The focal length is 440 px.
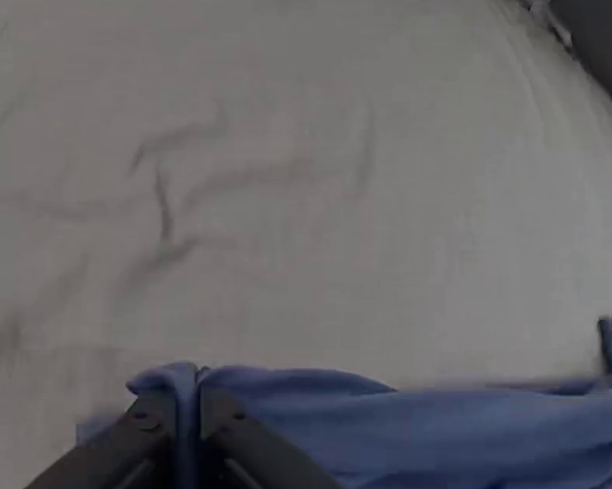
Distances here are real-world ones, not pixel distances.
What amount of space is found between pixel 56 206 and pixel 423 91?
44.0cm

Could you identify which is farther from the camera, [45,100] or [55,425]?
[45,100]

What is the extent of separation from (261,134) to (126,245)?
150mm

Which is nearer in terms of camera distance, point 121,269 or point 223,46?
point 121,269

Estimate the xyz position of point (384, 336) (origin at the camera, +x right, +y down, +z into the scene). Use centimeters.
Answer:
(5.4, 6.2, 29.5)

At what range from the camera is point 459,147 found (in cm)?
47.7

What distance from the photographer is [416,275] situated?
1.113ft

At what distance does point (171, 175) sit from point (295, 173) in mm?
98

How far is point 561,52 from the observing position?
1128 millimetres

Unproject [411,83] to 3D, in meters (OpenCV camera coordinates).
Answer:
(0.135, -0.189, 0.509)

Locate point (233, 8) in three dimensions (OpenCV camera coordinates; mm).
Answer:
(-69, -260, 436)

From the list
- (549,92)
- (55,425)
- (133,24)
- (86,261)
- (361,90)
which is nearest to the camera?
(55,425)

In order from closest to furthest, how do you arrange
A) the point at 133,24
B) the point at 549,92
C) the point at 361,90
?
the point at 133,24 → the point at 361,90 → the point at 549,92

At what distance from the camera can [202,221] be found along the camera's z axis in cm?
27.5

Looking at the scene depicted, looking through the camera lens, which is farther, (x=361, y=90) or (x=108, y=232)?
(x=361, y=90)

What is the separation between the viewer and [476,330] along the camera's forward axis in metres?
0.340

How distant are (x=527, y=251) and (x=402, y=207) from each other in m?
0.167

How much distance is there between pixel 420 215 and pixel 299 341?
6.89 inches

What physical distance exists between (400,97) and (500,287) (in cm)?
23.1

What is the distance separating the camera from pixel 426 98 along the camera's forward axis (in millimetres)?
506

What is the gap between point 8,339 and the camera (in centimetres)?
18.4

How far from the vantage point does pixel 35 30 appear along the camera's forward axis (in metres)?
0.295

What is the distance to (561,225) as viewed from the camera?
1.654ft
